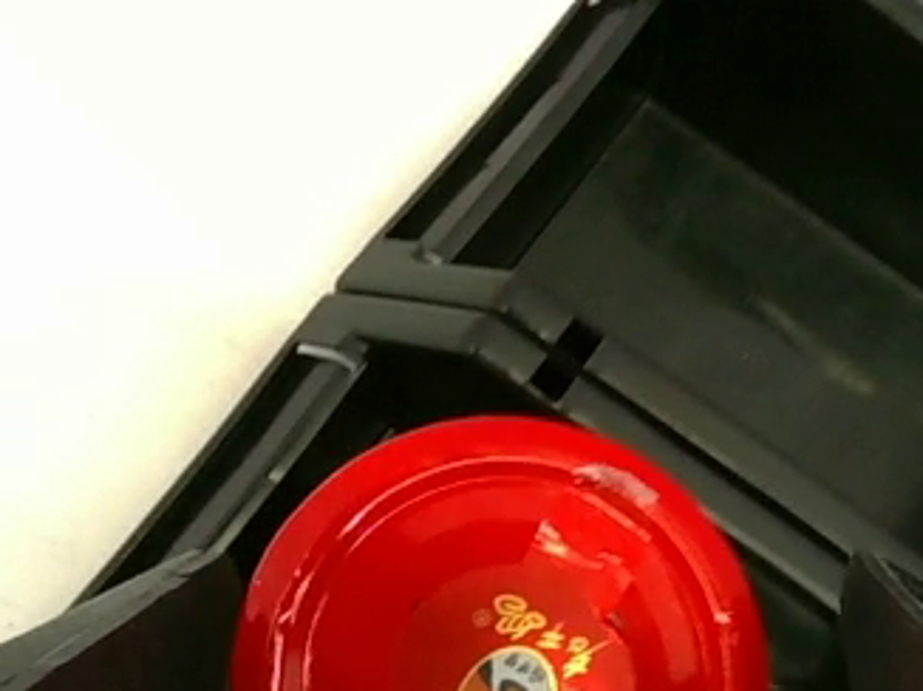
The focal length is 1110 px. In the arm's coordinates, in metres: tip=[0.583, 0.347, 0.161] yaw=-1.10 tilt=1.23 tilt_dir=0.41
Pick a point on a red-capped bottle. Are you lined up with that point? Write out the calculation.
Red-capped bottle: pixel (499, 686)
Going straight down, the gripper lands at: (534, 584)
Error right in the image: about -0.007 m
Error up in the image: about -0.016 m
Image right, in the arm's axes = (cos(yaw), sin(yaw)) = (cos(-1.10), sin(-1.10)) = (0.454, -0.891)
Image up, in the arm's axes = (-sin(yaw), cos(yaw)) = (0.891, 0.454)
Move = error right * image right + error up * image up = -0.007 * (0.454, -0.891) + (-0.016) * (0.891, 0.454) = (-0.017, -0.001) m
Goal = tip + move = (0.583, 0.347) + (-0.017, -0.001) = (0.566, 0.346) m
Distance to move = sqrt((-0.017)^2 + (-0.001)^2) = 0.017 m
Lined up (within 0.02 m)? 0.017 < 0.02, so yes
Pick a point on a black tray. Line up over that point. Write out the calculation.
Black tray: pixel (918, 335)
Going straight down, the gripper lands at: (534, 584)
Error right in the image: about 0.124 m
Error up in the image: about 0.105 m
Image right, in the arm's axes = (cos(yaw), sin(yaw)) = (cos(-1.10), sin(-1.10)) = (0.454, -0.891)
Image up, in the arm's axes = (-sin(yaw), cos(yaw)) = (0.891, 0.454)
Move = error right * image right + error up * image up = 0.124 * (0.454, -0.891) + 0.105 * (0.891, 0.454) = (0.150, -0.063) m
Goal = tip + move = (0.583, 0.347) + (0.150, -0.063) = (0.733, 0.284) m
Distance to move = sqrt(0.150^2 + (-0.063)^2) = 0.163 m
Lined up before the move (within 0.02 m)? 0.163 >= 0.02, so no
